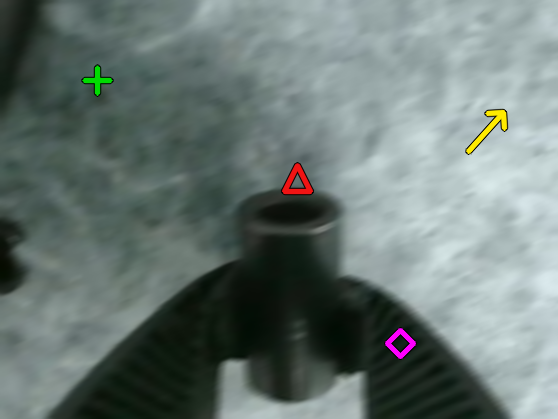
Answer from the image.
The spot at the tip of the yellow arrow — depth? 13 centimeters.
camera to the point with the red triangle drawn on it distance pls 14 centimeters.
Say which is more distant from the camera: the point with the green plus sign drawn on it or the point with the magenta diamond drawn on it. The point with the green plus sign drawn on it.
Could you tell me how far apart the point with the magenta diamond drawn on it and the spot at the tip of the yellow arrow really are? 6 centimeters.
